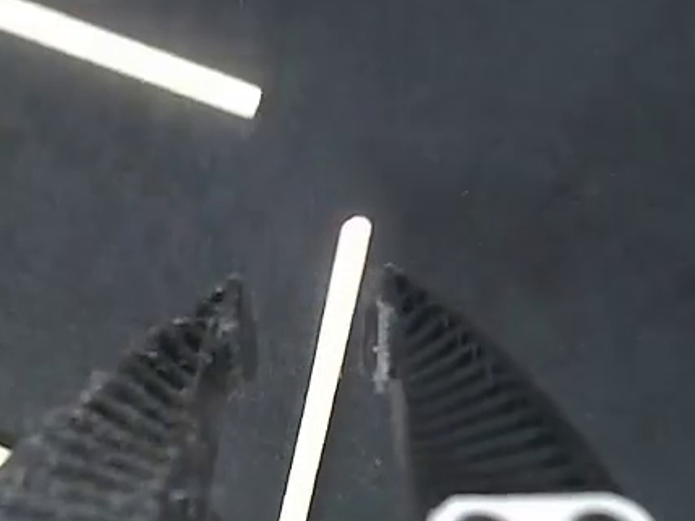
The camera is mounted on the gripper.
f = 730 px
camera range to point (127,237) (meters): 0.162
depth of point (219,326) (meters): 0.119
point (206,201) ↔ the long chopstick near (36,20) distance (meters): 0.051
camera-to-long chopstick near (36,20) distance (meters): 0.146
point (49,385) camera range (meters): 0.169
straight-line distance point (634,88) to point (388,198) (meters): 0.061
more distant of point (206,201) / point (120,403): point (206,201)
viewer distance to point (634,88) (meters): 0.168
